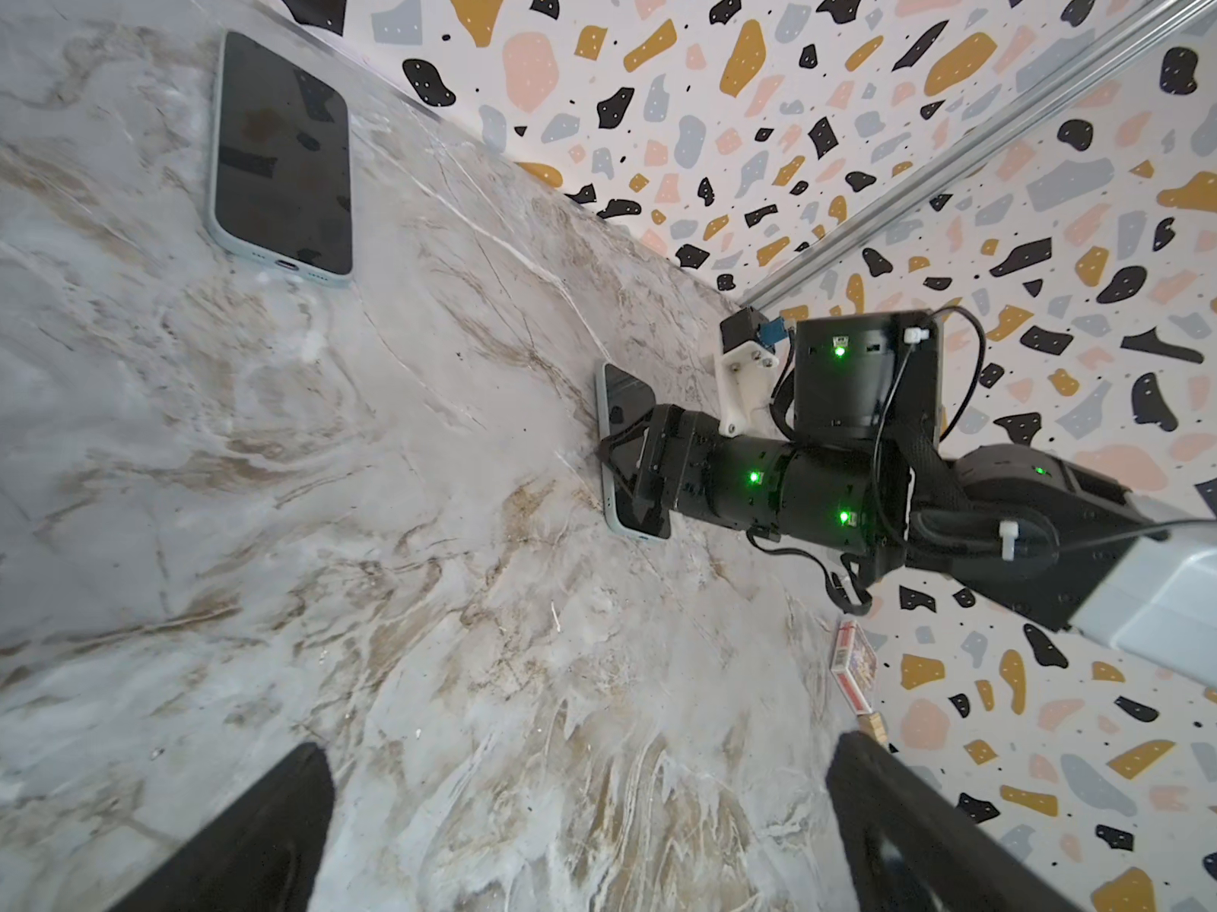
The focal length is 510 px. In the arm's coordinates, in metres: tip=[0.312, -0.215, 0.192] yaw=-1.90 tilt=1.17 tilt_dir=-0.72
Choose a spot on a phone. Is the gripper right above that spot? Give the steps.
Phone: at (281, 118)
Going straight down, the gripper lands at: (275, 803)
Error right in the picture ≈ -0.097 m
Error up in the picture ≈ 0.333 m
Picture right, in the arm's axes = (cos(yaw), sin(yaw)) = (cos(-1.90), sin(-1.90)) = (-0.323, -0.946)
Picture up, in the arm's axes = (-sin(yaw), cos(yaw)) = (0.946, -0.323)
Move = error right × picture right + error up × picture up = -0.097 × (-0.323, -0.946) + 0.333 × (0.946, -0.323) = (0.346, -0.016) m
Goal = tip + move = (0.312, -0.215) + (0.346, -0.016) = (0.658, -0.231) m
Length of the move = √(0.346² + (-0.016)²) = 0.346 m
Lined up (within 0.02 m)? 0.346 ≥ 0.02, so no
